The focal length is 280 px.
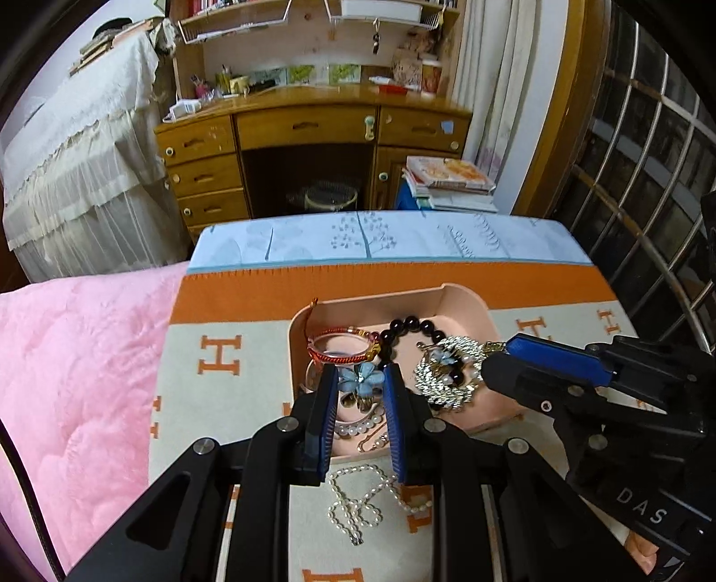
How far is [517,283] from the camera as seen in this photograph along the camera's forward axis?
32.0cm

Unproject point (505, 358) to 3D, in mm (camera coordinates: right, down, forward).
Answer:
(64, 24, 105)

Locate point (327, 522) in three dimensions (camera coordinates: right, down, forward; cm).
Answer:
(-2.2, 16.8, 16.2)

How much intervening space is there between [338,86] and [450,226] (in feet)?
3.395

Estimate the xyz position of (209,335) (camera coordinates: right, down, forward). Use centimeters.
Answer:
(-15.3, 3.4, 25.8)

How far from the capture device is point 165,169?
0.834 meters

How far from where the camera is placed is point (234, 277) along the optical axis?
30.7 centimetres

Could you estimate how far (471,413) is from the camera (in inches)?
8.48

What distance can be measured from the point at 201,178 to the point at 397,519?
1.165 meters

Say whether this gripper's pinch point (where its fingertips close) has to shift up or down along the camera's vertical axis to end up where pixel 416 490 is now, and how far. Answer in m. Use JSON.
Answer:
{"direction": "down", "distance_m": 0.114}

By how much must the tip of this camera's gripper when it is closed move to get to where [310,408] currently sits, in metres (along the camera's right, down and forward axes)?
(-0.016, 0.002, -0.040)

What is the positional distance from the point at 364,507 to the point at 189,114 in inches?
47.03

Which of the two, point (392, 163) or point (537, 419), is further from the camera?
point (392, 163)

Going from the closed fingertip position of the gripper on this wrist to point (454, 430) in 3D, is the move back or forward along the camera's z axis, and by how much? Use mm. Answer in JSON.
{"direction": "back", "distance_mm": 57}

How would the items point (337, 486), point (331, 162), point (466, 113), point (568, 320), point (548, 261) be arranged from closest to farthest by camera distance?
point (337, 486)
point (568, 320)
point (548, 261)
point (466, 113)
point (331, 162)

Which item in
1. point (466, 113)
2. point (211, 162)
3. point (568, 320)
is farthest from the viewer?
point (211, 162)

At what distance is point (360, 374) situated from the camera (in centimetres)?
11.9

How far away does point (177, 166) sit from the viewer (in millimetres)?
808

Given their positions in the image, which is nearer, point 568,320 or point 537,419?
point 537,419

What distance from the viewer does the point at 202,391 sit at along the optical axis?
0.725ft

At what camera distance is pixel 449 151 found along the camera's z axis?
0.885m

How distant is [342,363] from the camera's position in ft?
0.690

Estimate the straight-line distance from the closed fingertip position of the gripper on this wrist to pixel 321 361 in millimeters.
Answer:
88

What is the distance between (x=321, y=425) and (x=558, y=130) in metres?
0.943

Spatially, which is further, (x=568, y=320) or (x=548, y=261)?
(x=548, y=261)

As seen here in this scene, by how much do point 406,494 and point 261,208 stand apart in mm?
1190

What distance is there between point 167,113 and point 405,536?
1.419m
